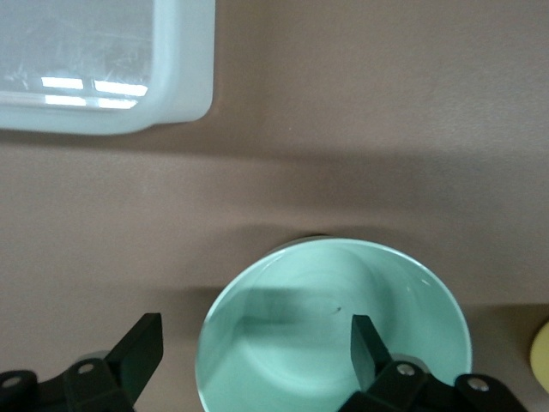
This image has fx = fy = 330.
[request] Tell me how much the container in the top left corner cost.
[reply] Can't tell from the photo.
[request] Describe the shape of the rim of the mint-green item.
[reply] Its rim is round.
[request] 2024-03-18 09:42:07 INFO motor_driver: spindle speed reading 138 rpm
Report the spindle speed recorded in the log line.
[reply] The recorded spindle speed is 138 rpm.
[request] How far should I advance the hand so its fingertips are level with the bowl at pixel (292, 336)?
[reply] 0.6 in
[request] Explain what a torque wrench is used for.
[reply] A torque wrench is used to tighten a nut or bolt to a specific torque.
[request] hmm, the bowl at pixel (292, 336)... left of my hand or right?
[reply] right
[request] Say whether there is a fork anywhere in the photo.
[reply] No, there isn't.
